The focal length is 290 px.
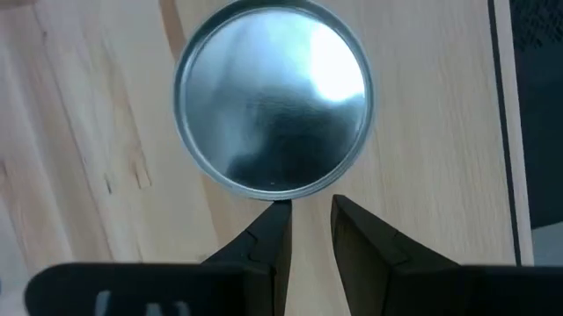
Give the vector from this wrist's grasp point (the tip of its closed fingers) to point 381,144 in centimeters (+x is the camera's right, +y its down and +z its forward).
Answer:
(5.2, -2.9, 8.1)

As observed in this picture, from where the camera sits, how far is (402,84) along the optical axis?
0.185 meters

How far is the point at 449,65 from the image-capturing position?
0.598ft

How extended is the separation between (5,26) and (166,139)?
0.499 feet

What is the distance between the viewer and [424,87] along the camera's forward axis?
185mm

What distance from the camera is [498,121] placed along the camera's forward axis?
18.6cm

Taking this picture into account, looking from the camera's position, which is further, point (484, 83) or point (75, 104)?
point (75, 104)

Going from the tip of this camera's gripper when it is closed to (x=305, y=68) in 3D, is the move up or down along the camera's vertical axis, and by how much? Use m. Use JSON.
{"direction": "up", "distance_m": 0.049}

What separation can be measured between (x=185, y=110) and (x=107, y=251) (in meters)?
0.222

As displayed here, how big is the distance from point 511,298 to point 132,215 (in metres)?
0.268

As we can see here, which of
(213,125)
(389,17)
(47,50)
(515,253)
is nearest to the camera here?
(213,125)

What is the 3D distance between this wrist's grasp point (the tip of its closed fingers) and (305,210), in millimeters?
90

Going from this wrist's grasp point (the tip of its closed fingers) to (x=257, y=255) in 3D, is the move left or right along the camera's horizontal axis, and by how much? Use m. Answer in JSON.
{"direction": "left", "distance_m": 0.017}

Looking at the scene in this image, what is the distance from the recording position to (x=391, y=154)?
0.191m

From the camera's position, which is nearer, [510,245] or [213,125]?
[213,125]

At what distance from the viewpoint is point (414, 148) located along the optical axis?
0.190 m

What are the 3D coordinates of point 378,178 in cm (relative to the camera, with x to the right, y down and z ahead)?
(6.2, 1.3, 19.4)

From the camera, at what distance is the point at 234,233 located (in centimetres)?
24.8

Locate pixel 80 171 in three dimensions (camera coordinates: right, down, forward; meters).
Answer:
(-0.176, 0.010, 0.241)

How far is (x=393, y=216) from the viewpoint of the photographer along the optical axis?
0.647 ft

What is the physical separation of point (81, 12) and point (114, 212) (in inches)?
6.50

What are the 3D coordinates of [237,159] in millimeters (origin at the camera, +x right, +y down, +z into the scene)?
(-17, 0, 98)

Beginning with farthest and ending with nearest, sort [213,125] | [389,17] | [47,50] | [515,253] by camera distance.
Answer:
1. [47,50]
2. [515,253]
3. [389,17]
4. [213,125]

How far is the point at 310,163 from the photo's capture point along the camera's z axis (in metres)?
0.099

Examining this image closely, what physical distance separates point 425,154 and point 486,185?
47 millimetres

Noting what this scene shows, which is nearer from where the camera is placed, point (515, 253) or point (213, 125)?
point (213, 125)

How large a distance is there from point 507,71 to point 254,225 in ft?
0.723
